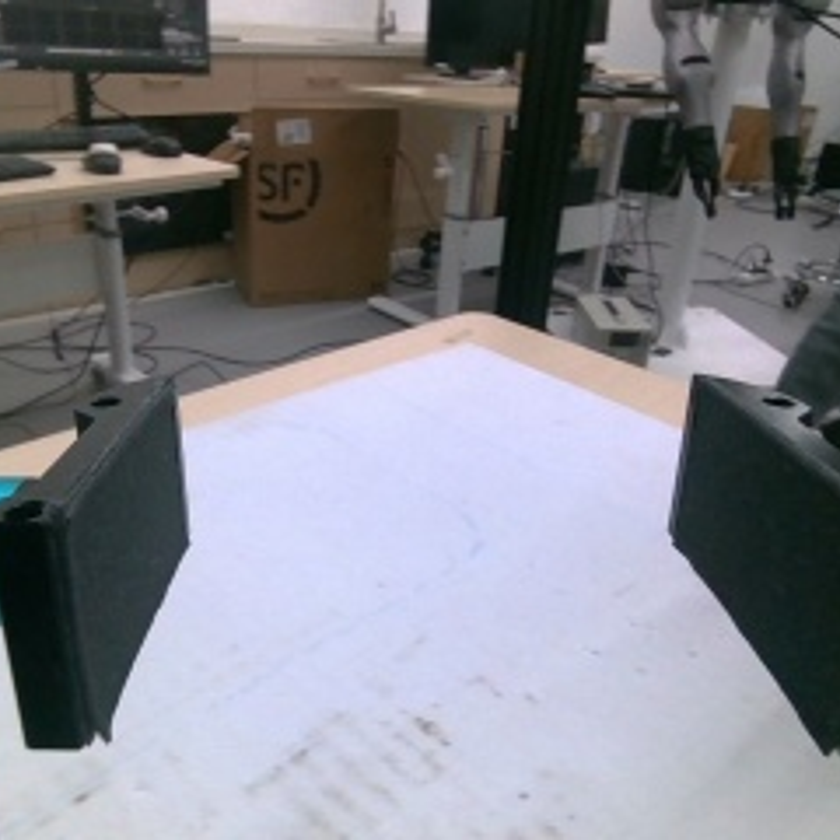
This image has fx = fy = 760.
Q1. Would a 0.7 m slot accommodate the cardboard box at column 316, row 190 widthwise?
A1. Yes.

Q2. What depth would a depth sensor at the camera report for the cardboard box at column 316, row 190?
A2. 2.61 m.

